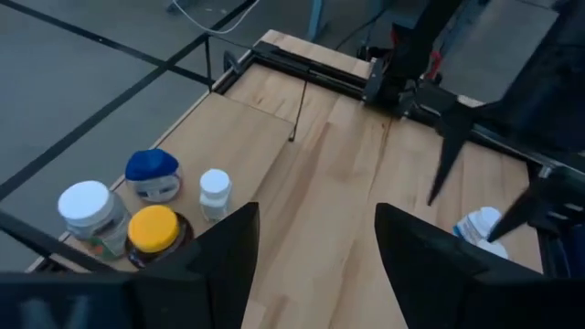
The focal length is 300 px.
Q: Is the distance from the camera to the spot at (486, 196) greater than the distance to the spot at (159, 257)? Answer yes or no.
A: Yes
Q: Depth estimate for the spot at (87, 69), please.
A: I'd estimate 197.9cm.
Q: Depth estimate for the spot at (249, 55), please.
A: It's about 79.4cm away.
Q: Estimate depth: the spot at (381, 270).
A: 49.2cm from the camera.
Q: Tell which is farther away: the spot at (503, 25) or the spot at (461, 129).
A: I think the spot at (503, 25).
